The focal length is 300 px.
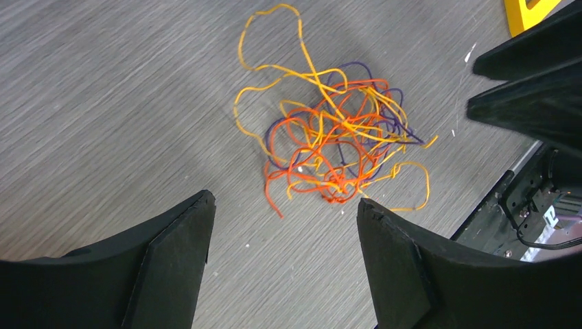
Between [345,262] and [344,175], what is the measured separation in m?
0.088

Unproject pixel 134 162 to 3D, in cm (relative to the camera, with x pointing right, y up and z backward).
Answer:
(-11.6, 0.2, -21.9)

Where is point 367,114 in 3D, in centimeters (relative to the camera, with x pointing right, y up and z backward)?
(7.3, 4.9, -28.4)

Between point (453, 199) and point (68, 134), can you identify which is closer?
point (68, 134)

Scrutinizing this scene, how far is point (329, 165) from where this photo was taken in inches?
10.82

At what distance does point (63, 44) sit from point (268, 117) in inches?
5.91

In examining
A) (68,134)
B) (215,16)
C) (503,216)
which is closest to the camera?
(68,134)

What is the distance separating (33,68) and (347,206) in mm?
265

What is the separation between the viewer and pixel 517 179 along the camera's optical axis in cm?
36.7

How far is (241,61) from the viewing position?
0.239 metres

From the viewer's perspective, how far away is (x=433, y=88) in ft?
1.023

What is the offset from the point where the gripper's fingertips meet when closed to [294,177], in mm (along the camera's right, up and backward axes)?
(6, 8, -117)

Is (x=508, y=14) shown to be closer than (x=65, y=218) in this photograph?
No

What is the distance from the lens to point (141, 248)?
0.257ft

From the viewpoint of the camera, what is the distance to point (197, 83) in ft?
0.751

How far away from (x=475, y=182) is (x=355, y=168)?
17.0 centimetres

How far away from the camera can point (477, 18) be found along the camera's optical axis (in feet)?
1.062

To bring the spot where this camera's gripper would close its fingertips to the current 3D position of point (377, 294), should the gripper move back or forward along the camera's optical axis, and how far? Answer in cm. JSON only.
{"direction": "back", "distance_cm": 3.6}

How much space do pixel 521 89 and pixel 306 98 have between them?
0.507 feet

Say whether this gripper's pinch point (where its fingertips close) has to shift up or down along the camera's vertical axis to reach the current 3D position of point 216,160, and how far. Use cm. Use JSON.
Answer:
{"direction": "up", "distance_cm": 2.2}

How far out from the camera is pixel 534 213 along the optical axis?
381 mm

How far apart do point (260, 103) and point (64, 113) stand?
0.454 feet

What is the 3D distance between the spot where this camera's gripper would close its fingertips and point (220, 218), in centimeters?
11.4

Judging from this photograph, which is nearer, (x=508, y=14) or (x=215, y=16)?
(x=215, y=16)

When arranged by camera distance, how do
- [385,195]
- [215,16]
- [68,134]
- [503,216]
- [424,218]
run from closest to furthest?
[68,134]
[215,16]
[385,195]
[424,218]
[503,216]

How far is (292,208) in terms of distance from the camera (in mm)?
268

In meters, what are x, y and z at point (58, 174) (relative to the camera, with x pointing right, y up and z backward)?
(-0.161, -0.006, -0.203)
